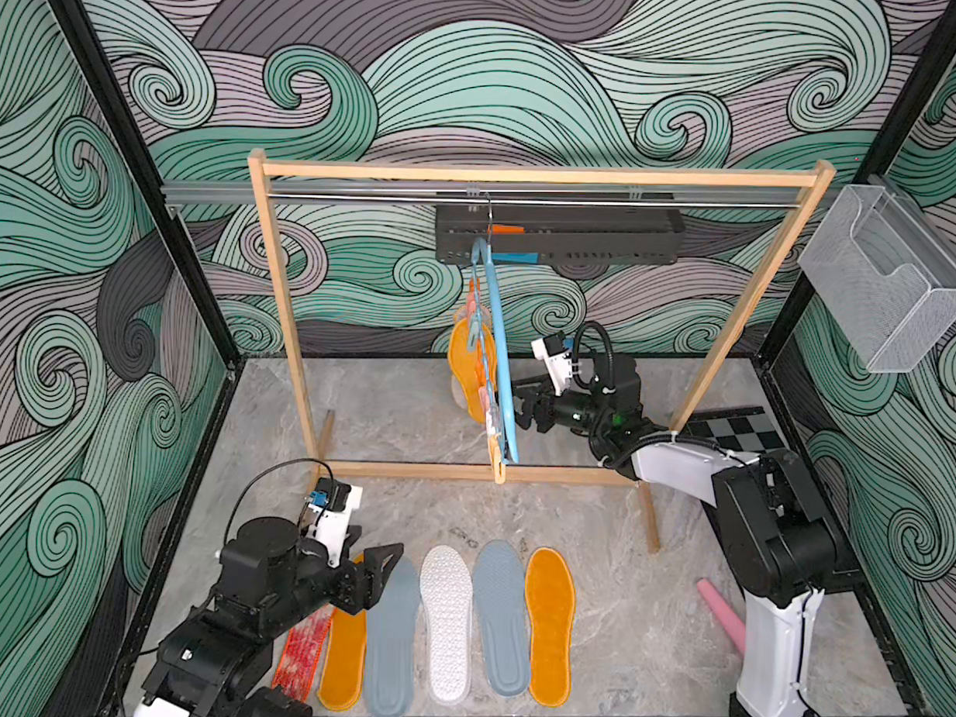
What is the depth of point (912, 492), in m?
0.88
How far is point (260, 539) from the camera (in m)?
0.53
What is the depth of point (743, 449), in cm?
103.0
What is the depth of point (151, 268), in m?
0.99
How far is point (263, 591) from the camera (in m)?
0.53
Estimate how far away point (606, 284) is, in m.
1.15
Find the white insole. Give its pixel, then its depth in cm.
(446, 588), 89.7 cm
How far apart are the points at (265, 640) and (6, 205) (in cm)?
61.1
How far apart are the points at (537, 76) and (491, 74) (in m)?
0.07
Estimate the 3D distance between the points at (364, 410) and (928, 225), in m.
0.98
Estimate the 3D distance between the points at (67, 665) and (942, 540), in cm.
125.1
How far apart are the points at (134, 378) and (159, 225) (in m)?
0.28
